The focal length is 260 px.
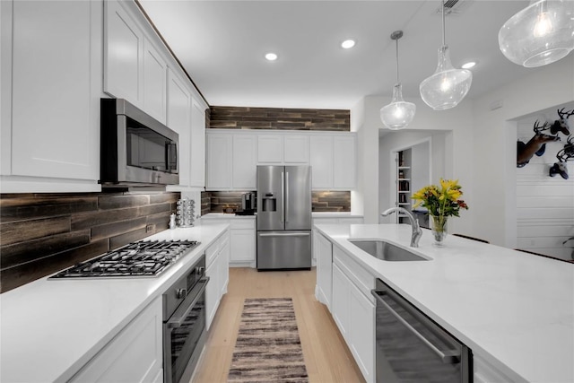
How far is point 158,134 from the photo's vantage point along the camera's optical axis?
183 centimetres

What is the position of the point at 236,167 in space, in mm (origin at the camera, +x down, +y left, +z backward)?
(-415, 868, -4391)

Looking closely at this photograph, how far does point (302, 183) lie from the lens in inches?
162

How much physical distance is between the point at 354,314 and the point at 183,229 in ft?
6.59

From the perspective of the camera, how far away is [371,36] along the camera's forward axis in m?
2.57

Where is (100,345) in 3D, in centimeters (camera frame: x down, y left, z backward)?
(45, 55, -75)

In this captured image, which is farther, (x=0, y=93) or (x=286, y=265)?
(x=286, y=265)

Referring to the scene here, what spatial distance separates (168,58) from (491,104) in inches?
179

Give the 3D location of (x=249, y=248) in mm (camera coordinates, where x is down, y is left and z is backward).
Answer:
(922, 607, -4184)

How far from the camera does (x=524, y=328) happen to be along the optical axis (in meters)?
0.75

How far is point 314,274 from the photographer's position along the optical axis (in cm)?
396

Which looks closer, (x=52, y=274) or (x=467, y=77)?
(x=52, y=274)

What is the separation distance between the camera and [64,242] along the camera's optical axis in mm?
1410

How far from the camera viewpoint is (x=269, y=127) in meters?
4.74

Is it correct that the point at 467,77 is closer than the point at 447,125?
Yes

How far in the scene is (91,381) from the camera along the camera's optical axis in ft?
2.45

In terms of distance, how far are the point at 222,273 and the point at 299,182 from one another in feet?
6.20

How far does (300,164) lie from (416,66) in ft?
7.04

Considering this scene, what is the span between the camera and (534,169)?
4.53 metres

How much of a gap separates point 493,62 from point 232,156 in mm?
3794

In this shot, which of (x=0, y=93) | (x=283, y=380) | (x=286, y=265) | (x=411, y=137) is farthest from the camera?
(x=411, y=137)

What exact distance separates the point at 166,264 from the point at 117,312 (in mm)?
506

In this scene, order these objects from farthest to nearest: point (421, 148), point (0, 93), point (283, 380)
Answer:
1. point (421, 148)
2. point (283, 380)
3. point (0, 93)
